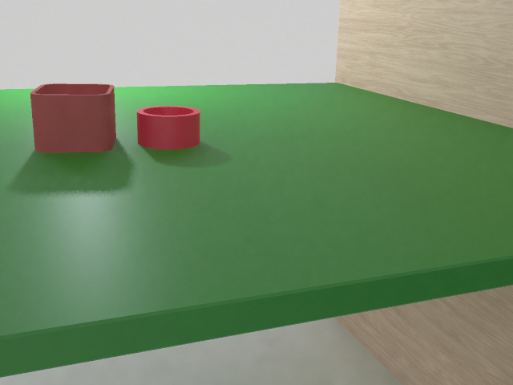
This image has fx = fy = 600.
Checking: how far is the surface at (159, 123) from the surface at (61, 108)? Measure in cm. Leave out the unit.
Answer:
13.6
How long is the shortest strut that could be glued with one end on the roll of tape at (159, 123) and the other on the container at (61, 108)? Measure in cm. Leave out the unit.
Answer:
3.4
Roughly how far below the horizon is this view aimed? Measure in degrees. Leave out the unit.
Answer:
17
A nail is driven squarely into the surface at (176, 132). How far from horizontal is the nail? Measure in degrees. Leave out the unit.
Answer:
0
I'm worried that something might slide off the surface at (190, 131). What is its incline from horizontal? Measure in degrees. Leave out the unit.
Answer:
90
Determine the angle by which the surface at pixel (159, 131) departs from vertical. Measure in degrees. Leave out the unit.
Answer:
0
